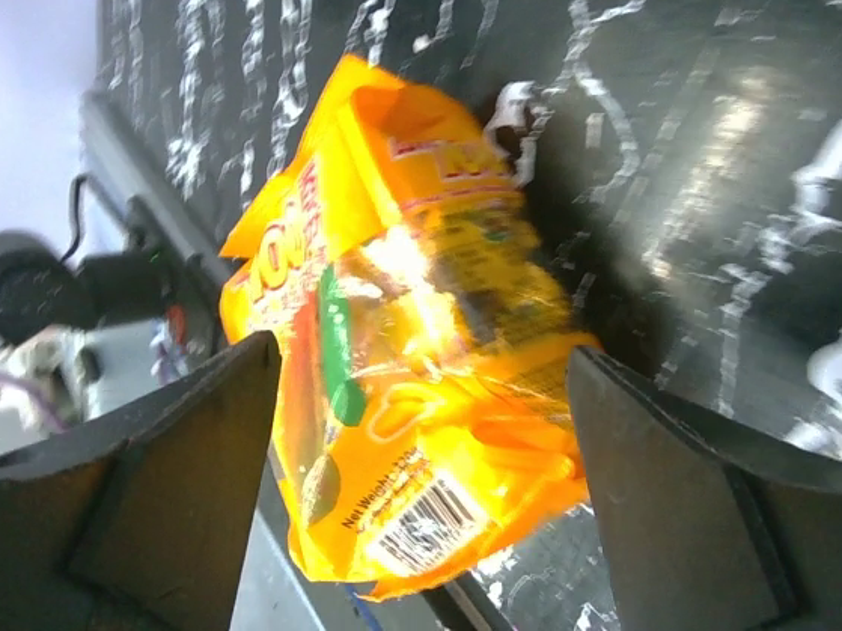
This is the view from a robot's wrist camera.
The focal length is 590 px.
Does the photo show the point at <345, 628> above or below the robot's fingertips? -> Below.
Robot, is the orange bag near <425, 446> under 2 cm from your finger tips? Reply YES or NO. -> NO.
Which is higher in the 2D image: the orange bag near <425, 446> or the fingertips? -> The fingertips.
